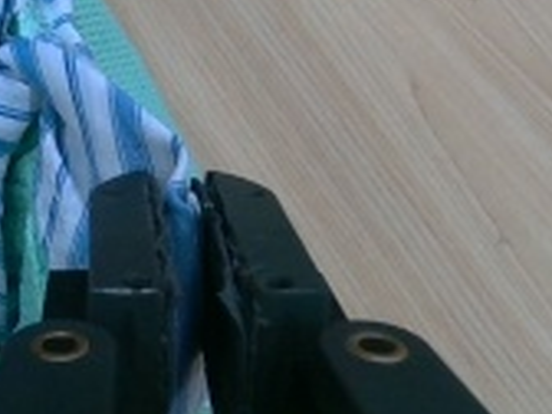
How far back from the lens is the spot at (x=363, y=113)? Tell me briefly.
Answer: The spot at (x=363, y=113) appears at a camera distance of 23.5 centimetres.
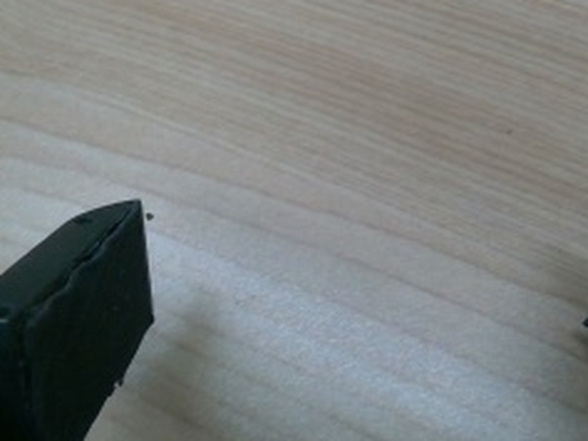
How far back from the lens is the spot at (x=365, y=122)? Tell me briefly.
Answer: The spot at (x=365, y=122) appears at a camera distance of 12.3 centimetres.
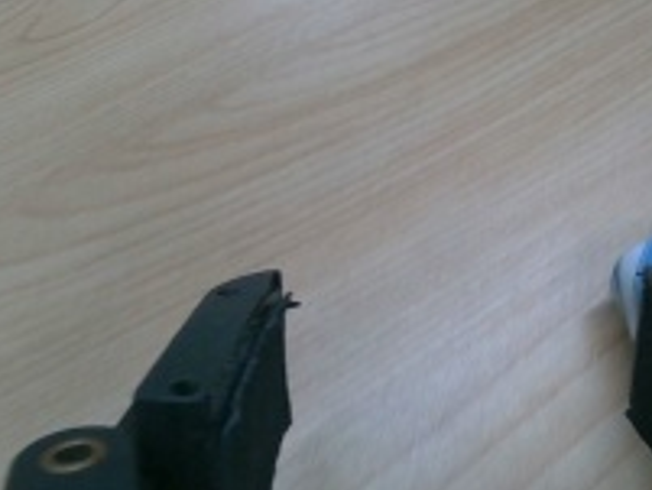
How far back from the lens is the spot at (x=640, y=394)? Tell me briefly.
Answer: The spot at (x=640, y=394) appears at a camera distance of 10.3 centimetres.
